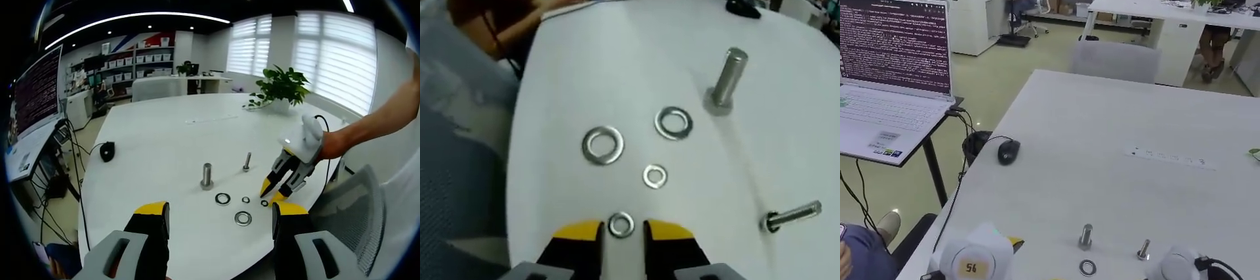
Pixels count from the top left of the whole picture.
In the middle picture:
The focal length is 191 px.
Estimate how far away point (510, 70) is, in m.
0.480
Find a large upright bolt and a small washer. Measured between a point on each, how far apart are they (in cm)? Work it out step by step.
Large upright bolt: at (725, 81), depth ≈ 14.0 cm
Small washer: at (654, 175), depth ≈ 14.5 cm
Gap in the image plane ≈ 10.1 cm
Depth gap = 14.5 − 14.0 = 0.5 cm
Distance = √(gap in the image plane² + depth gap²) = √(10.1² + 0.5²) = 10.1 cm
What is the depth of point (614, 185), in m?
0.144
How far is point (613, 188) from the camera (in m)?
0.143
